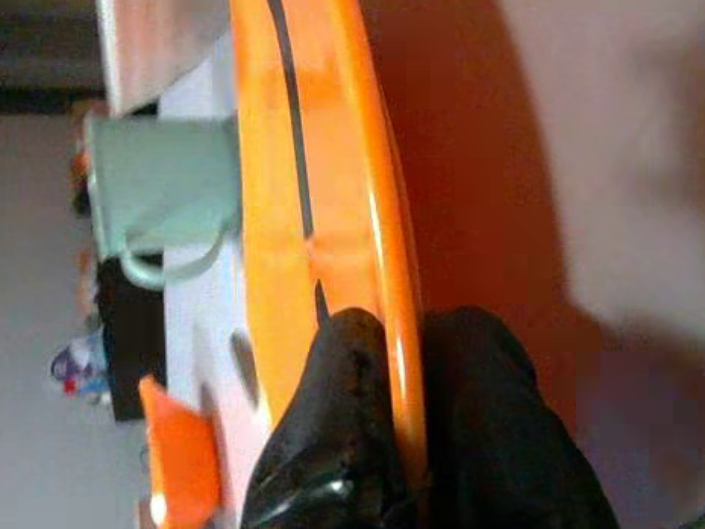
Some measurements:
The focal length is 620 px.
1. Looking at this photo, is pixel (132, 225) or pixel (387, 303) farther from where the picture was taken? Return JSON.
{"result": "pixel (132, 225)"}
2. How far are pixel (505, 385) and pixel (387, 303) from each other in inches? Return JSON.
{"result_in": 0.6}
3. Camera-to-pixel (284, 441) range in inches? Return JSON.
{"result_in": 2.6}
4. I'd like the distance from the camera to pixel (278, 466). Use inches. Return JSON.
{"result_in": 2.5}
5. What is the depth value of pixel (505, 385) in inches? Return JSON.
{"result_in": 2.7}
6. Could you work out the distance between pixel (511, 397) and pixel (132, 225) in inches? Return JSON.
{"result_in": 12.0}
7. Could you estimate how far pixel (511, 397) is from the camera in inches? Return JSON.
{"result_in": 2.6}
